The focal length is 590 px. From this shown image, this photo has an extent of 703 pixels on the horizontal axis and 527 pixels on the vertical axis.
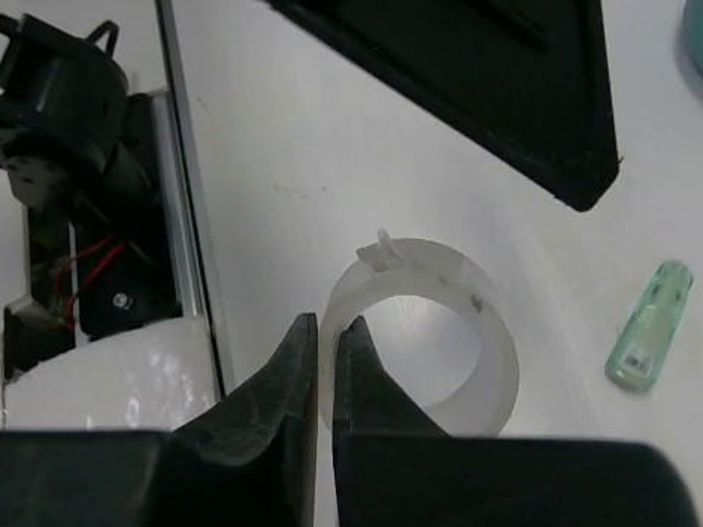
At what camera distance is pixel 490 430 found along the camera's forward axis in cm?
14.2

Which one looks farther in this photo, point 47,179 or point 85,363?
point 85,363

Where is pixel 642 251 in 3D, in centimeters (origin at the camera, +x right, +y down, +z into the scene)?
(18.7, -0.8, 37.4)

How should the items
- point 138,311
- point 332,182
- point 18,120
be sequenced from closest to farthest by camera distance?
point 18,120
point 138,311
point 332,182

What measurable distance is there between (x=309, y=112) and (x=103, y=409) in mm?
260

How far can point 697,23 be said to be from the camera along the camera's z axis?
0.393 meters

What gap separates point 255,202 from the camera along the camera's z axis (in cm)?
43.1

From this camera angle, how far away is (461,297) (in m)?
0.136

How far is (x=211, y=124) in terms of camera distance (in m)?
0.467

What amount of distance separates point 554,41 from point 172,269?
342 millimetres

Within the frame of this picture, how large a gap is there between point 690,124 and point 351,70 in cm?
25.3

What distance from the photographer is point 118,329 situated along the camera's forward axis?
0.395m

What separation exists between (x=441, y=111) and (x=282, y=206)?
318 millimetres

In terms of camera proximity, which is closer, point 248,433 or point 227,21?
point 248,433

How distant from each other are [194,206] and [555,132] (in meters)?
0.354

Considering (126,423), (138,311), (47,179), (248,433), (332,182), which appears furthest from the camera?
(332,182)

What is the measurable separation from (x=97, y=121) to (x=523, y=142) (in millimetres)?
282

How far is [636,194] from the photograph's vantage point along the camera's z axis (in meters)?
0.390

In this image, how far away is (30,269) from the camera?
0.434 m

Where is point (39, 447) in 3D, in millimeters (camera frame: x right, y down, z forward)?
(-18, 11, 34)

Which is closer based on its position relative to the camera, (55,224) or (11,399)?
(11,399)

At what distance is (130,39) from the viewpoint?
0.508m

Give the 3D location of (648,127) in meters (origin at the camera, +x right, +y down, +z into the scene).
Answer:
(0.210, -0.096, 0.410)
